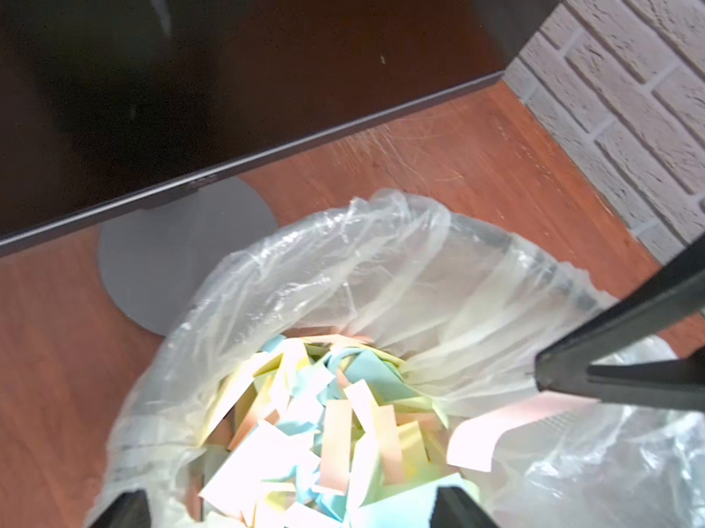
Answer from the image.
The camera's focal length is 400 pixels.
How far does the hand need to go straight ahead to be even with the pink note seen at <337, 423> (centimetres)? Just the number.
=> 13.1
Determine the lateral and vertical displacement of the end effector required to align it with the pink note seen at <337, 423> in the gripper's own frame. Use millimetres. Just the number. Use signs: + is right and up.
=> 27, -119
